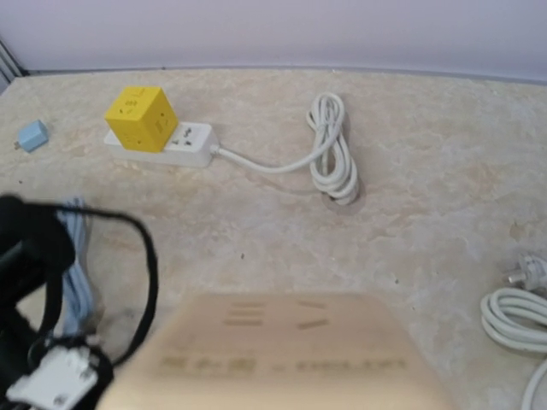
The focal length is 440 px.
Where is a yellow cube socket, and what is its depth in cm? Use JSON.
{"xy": [141, 117], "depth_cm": 49.0}
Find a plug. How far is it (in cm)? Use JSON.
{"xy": [531, 278], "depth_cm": 34.9}
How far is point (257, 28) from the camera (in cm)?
62.3
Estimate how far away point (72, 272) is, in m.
0.471
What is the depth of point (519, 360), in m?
0.333
